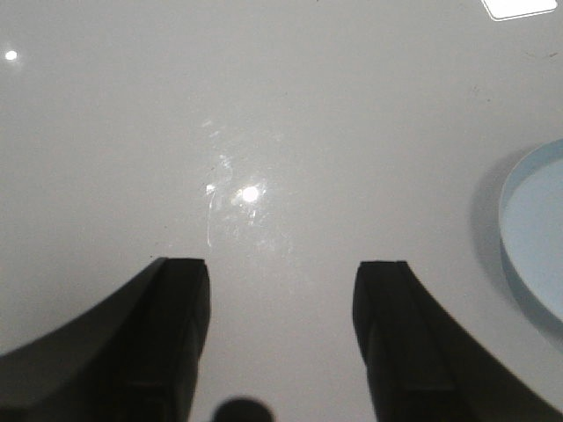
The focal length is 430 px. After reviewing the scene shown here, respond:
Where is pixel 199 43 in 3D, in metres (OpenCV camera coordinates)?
(-0.097, -0.173, 0.508)

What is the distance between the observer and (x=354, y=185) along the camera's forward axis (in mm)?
396

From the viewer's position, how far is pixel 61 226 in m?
0.408

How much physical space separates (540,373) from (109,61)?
51.8 cm

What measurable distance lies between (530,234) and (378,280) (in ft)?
1.021

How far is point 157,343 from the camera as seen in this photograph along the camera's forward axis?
0.281 feet

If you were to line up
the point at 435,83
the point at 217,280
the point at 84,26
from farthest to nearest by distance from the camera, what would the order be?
the point at 84,26
the point at 435,83
the point at 217,280

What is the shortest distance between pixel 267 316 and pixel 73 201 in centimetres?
22.2

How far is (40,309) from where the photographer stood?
0.371m

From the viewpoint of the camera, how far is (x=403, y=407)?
0.245 feet

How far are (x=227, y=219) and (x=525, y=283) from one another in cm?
24.7

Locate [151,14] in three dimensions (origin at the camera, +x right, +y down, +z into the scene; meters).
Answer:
(-0.162, -0.221, 0.541)

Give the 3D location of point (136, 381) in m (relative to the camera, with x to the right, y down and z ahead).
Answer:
(-0.026, 0.034, 0.077)

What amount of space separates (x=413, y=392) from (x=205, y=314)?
0.194 feet

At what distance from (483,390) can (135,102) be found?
1.525ft

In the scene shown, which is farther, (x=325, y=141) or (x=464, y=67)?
(x=464, y=67)

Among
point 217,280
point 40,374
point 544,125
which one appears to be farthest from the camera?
point 544,125

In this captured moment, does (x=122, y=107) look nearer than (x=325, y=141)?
No

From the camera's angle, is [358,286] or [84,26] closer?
[358,286]

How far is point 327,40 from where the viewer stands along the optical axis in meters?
0.489

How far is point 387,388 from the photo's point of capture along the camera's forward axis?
8.4 cm

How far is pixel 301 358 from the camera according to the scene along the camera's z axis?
12.97 inches

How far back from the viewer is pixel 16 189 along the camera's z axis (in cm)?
43.4
